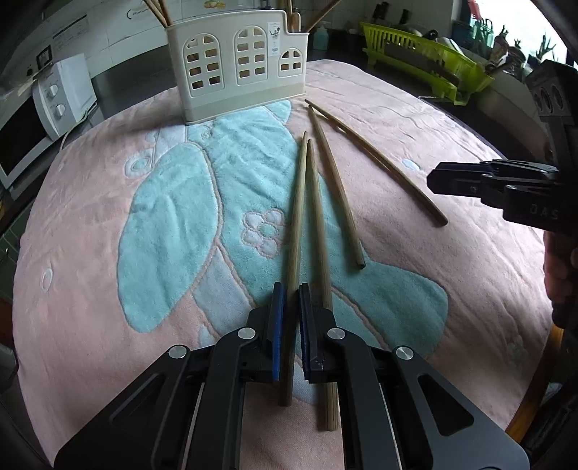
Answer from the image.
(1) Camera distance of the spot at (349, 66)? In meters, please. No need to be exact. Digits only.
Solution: 0.46
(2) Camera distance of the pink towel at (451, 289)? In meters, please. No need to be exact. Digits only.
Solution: 0.13
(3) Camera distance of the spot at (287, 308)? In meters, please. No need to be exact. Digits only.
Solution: 0.12
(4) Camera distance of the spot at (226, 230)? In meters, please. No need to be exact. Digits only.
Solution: 0.15
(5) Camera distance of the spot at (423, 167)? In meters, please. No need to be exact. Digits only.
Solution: 0.21
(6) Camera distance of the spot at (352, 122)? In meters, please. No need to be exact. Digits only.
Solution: 0.25
